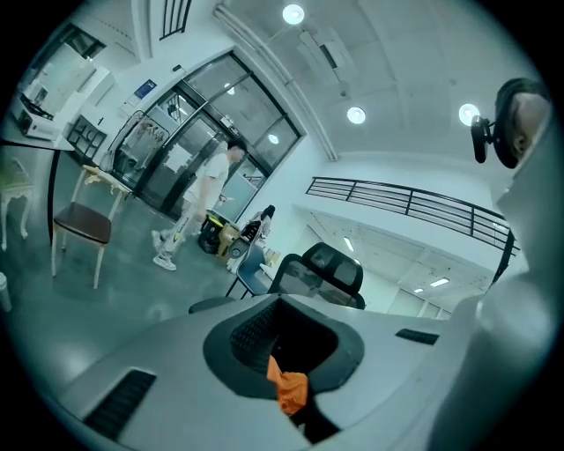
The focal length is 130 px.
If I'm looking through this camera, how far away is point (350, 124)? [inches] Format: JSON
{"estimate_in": 126.2}

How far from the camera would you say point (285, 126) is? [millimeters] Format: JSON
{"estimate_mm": 3575}

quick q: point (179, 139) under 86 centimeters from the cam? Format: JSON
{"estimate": false}

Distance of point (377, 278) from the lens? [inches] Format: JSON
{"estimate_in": 213.7}

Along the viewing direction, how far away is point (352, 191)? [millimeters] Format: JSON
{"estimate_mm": 3201}

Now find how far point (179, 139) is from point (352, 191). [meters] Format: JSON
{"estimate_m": 4.301}

